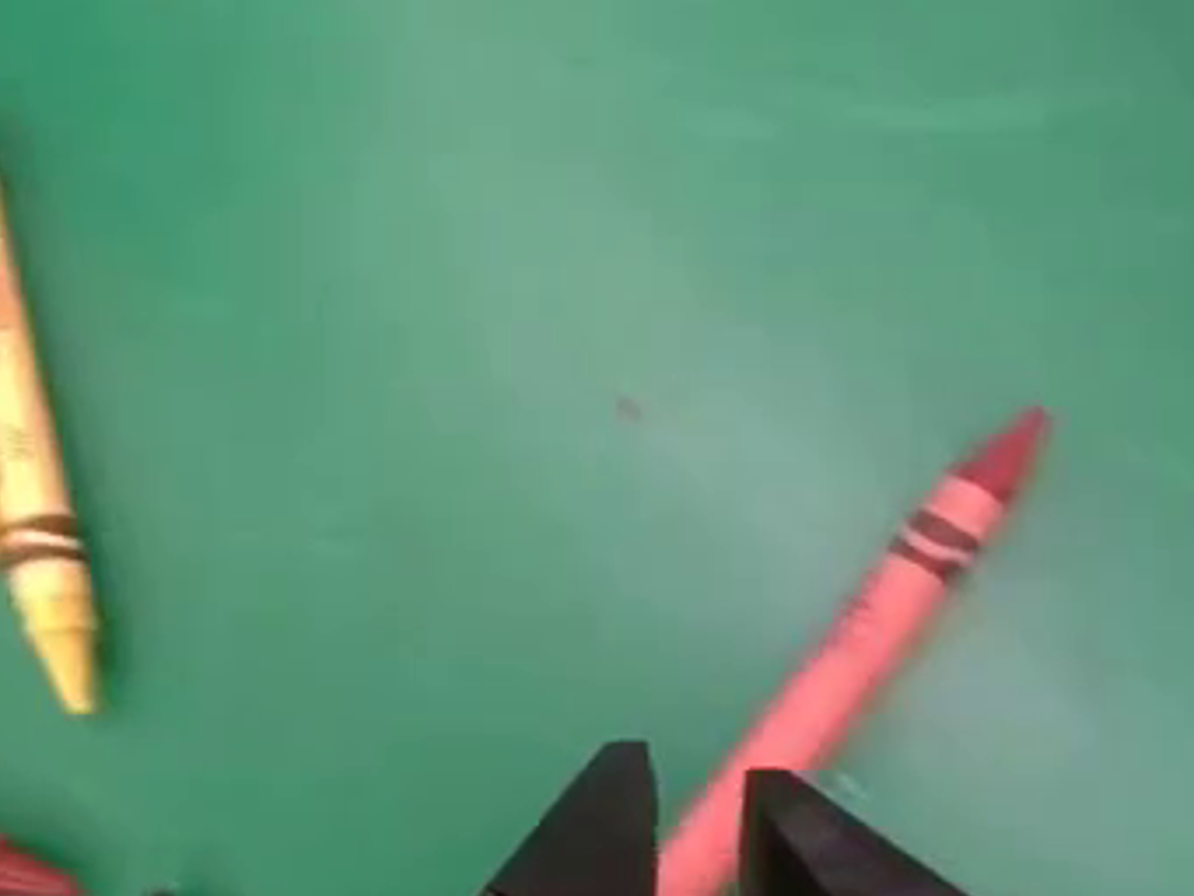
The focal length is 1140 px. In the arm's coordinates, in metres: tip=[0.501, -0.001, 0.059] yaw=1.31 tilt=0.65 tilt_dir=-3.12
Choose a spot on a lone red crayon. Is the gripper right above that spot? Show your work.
Lone red crayon: pixel (852, 670)
Going straight down, the gripper lands at: (740, 835)
Error right in the image ≈ 0.014 m
Error up in the image ≈ 0.020 m
Image right, in the arm's axes = (cos(yaw), sin(yaw)) = (cos(1.31), sin(1.31)) = (0.258, 0.966)
Image up, in the arm's axes = (-sin(yaw), cos(yaw)) = (-0.966, 0.258)
Move = error right * image right + error up * image up = 0.014 * (0.258, 0.966) + 0.020 * (-0.966, 0.258) = (-0.016, 0.019) m
Target = tip + move = (0.501, -0.001) + (-0.016, 0.019) = (0.485, 0.018) m
Length of the move = sqrt((-0.016)^2 + 0.019^2) = 0.025 m
Lined up (within 0.02 m)? 0.025 >= 0.02, so no
